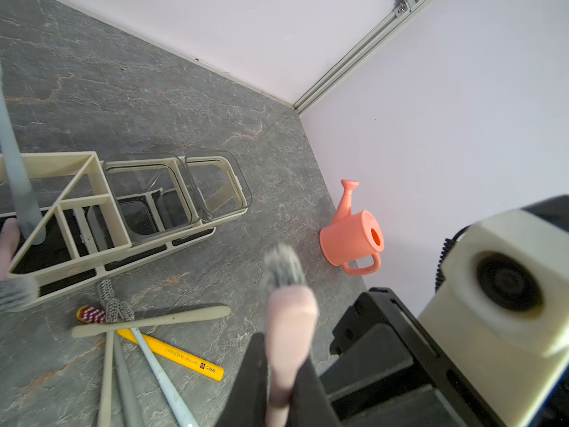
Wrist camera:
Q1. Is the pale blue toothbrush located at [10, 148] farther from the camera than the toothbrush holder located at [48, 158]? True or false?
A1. False.

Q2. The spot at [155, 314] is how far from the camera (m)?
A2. The camera is 0.276 metres from the spot at [155, 314].

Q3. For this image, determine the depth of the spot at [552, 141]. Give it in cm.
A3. 52.5 centimetres.

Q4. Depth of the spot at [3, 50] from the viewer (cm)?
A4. The camera is 25.5 centimetres from the spot at [3, 50].

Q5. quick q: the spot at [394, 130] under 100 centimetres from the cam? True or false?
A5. True.

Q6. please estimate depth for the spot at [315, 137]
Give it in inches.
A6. I'd estimate 31.9 inches.

